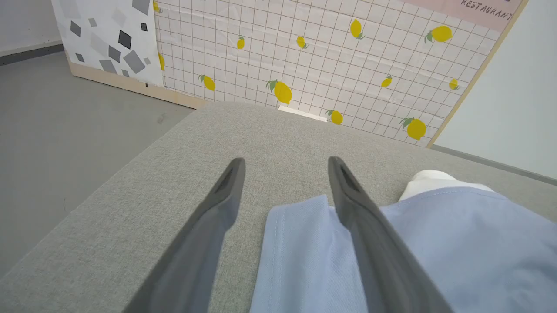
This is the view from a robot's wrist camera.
need distance the point at <147, 230> to the point at <367, 94>
A) 126.3 inches
B) 63.8 inches
C) 32.2 inches
C
Estimate, in the real 3D scene, the distance from the point at <129, 188> to the point at <509, 125>.
A) 35.3 inches
B) 55.2 inches
B
How much distance separates the camera from the point at <129, 188>?
A) 9.0 inches
B) 15.5 inches
C) 5.2 inches
A
How far away does the point at <137, 90> sit from the point where this was shot?
A) 39.6 inches
B) 23.9 inches
A
Is the point at <349, 30> nearer to the camera than the point at <63, 21>, or the other way round?
A) the point at <349, 30>
B) the point at <63, 21>
A
the camera and the point at <509, 125> more than 80 inches apart?
A) No
B) Yes
A
How much is the distance from the point at <63, 21> to the point at <137, 90>?
A) 7.8 inches
B) 15.9 inches
B
Looking at this photo, what's the depth of the point at <367, 94>?
A) 8.7 inches
B) 31.9 inches
C) 16.7 inches
B
